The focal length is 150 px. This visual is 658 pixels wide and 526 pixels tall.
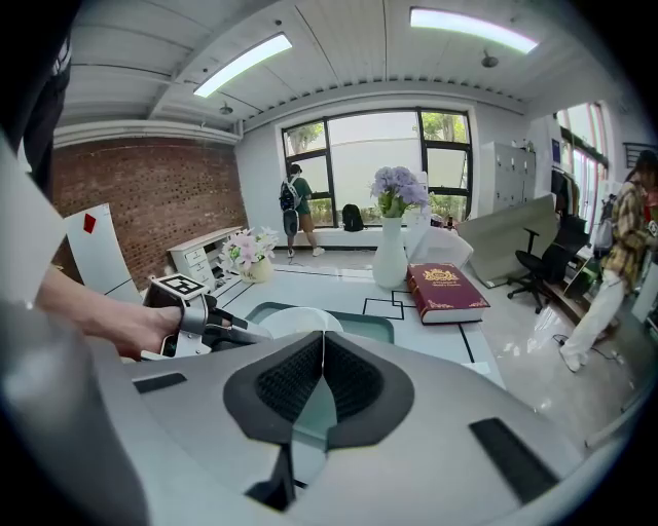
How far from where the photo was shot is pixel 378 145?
235.0 cm

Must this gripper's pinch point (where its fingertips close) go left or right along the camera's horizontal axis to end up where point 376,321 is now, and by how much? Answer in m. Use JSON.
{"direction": "right", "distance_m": 0.119}

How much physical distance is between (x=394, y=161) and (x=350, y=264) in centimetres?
201.5

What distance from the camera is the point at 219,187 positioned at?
265.1 cm

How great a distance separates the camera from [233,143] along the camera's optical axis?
264.2cm

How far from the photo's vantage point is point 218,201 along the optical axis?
2679 millimetres

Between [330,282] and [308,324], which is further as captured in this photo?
[330,282]

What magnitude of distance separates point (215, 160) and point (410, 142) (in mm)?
3742

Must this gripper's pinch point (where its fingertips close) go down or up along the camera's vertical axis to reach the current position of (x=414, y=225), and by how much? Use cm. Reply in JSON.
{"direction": "up", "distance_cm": 55.5}

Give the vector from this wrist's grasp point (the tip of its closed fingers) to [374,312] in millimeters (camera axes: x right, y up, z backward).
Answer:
(125, -79, -249)

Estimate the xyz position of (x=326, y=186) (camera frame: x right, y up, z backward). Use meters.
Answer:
(0.009, 1.436, -2.923)

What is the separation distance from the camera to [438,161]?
2133 mm

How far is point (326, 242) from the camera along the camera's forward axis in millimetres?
3033

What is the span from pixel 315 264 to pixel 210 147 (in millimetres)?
3146

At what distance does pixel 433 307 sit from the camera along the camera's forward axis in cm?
27.6

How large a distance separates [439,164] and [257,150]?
3.564 meters

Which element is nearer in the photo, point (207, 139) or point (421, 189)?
point (421, 189)

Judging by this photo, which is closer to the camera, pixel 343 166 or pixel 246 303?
pixel 246 303

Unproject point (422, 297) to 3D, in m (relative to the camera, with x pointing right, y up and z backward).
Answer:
(0.218, -0.088, -0.313)

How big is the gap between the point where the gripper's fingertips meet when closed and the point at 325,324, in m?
0.184

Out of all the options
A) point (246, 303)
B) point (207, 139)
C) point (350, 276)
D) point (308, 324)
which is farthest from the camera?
point (207, 139)

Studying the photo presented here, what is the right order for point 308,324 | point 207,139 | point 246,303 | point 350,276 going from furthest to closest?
1. point 207,139
2. point 350,276
3. point 246,303
4. point 308,324

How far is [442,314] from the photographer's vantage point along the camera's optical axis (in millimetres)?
272

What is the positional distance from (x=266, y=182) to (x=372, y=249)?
2558 mm

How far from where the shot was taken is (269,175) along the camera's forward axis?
288.2 cm

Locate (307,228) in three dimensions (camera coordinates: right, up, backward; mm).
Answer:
(-328, 544, -2774)

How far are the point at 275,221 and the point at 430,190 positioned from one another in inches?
124.75
